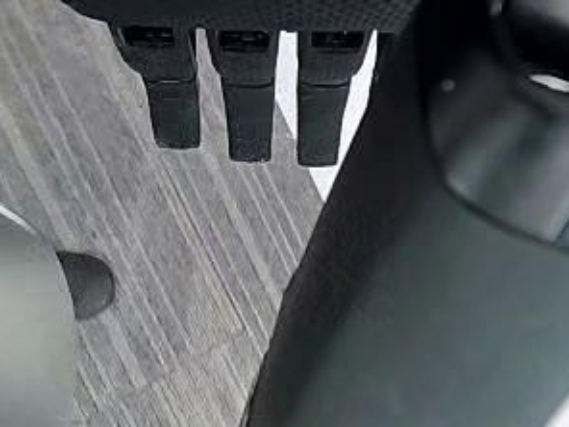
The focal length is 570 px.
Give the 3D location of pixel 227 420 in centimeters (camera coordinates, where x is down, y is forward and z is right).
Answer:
(21.6, 60.8, -5.9)

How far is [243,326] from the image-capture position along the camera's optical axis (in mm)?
623

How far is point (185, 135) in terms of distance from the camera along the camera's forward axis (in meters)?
0.159

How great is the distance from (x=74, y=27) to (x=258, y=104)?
519 millimetres

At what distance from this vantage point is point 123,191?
1.958ft

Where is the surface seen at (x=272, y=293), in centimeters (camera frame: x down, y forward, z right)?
(8.8, 63.9, -1.4)

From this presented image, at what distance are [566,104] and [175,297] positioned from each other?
23.11 inches

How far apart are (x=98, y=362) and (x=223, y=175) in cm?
23.0

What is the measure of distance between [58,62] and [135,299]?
0.838 ft

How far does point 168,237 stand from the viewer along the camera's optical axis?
23.90 inches

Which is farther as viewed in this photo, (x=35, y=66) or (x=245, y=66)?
(x=35, y=66)

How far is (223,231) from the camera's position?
2.059ft

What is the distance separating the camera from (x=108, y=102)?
0.603 metres

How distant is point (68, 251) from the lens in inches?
22.63

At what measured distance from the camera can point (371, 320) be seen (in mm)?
50

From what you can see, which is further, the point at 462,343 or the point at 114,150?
the point at 114,150

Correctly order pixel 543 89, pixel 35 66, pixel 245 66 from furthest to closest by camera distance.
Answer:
1. pixel 35 66
2. pixel 245 66
3. pixel 543 89

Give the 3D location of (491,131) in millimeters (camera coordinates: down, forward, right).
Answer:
(-6, 41, 15)

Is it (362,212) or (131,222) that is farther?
(131,222)

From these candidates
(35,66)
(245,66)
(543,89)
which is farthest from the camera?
(35,66)

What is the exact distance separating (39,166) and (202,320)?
0.745 ft

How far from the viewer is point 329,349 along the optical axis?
0.173 feet
